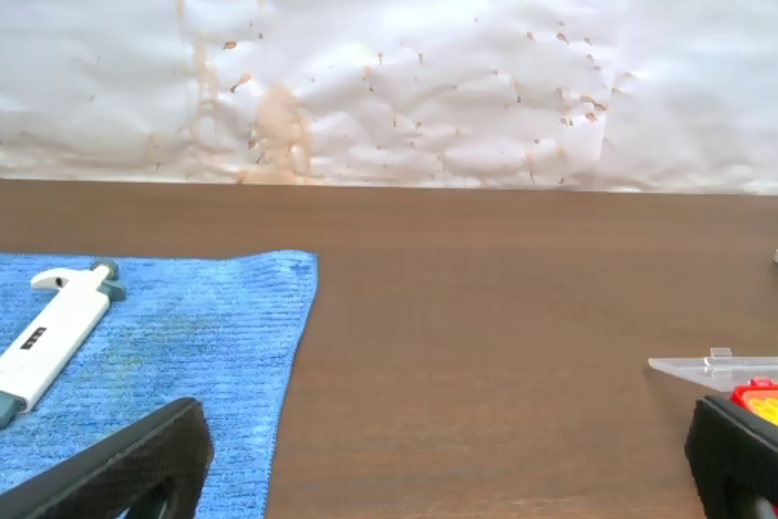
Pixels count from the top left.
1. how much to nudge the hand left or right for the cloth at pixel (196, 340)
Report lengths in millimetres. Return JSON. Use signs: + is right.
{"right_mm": -186}
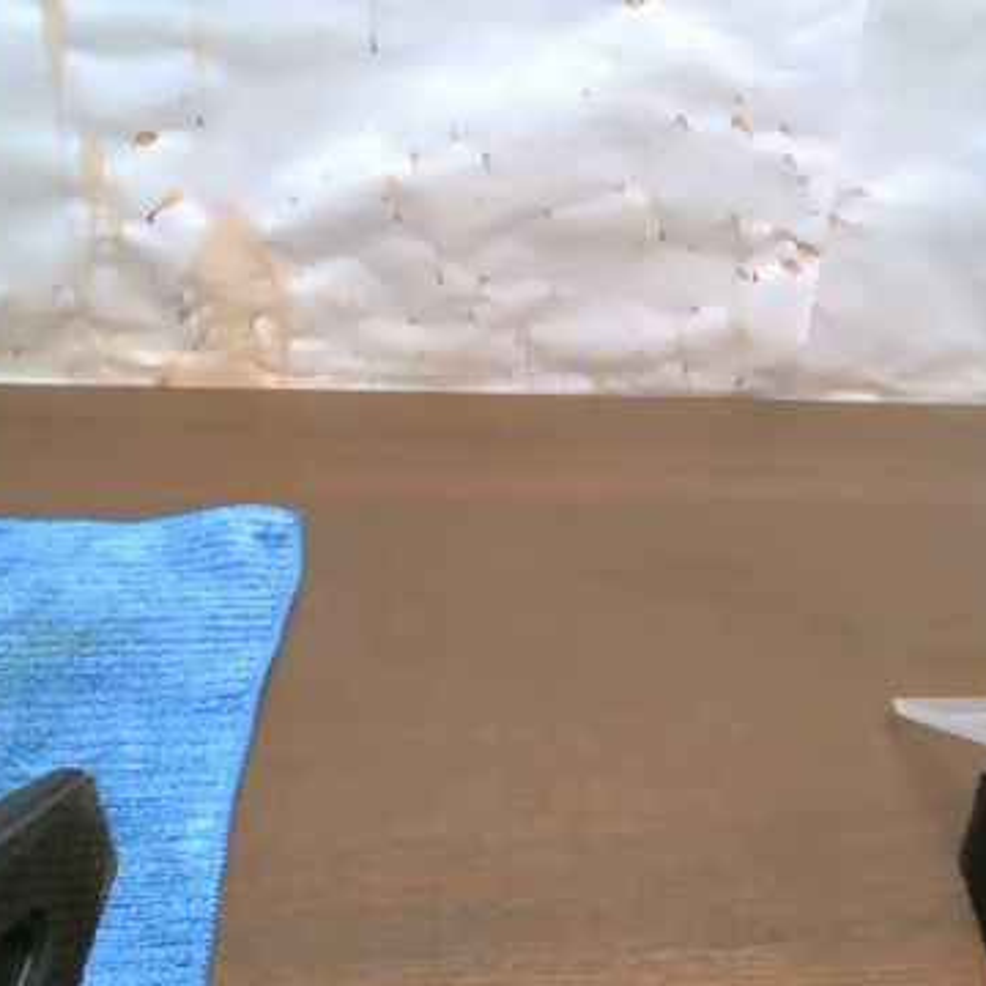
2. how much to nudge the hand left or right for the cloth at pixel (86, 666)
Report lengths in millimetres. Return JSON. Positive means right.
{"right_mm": -187}
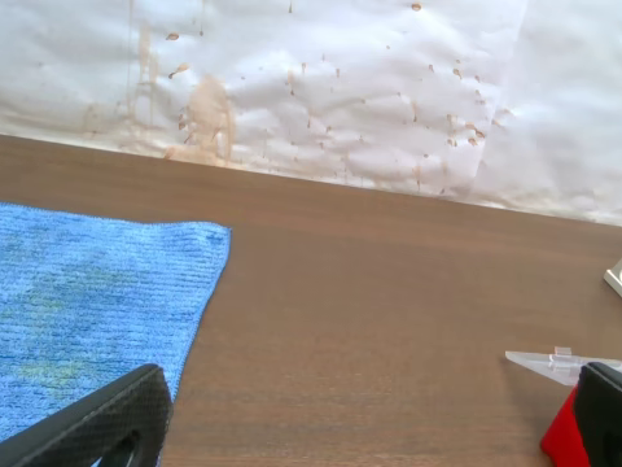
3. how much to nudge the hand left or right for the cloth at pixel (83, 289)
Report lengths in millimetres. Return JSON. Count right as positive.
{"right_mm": -238}
